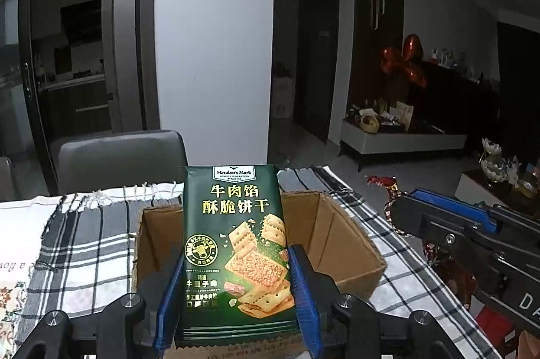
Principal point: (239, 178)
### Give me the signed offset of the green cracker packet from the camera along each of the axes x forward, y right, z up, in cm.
9.9, 0.1, -4.6

